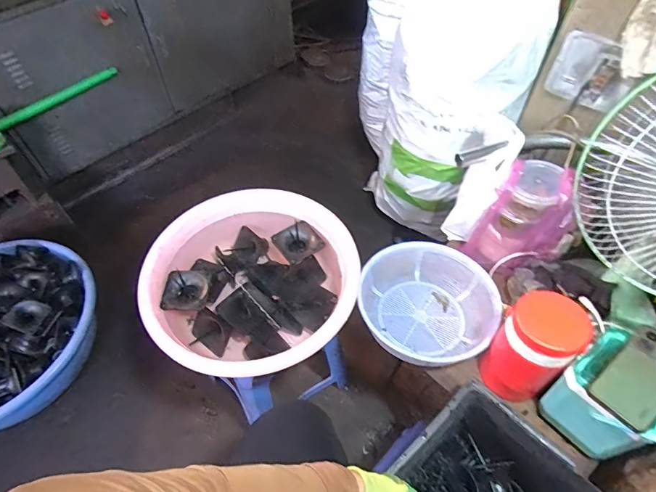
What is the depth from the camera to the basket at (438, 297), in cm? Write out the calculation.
Opposite edges: (357, 304), (502, 304)
True size across the line of sight ≈ 29.4 cm
Size in the image = 502 − 357 = 145 px
Focal length ≈ 410 px
Depth = focal length × true size ÷ size in the image = 410 × 29.4 ÷ 145 = 83.1 cm
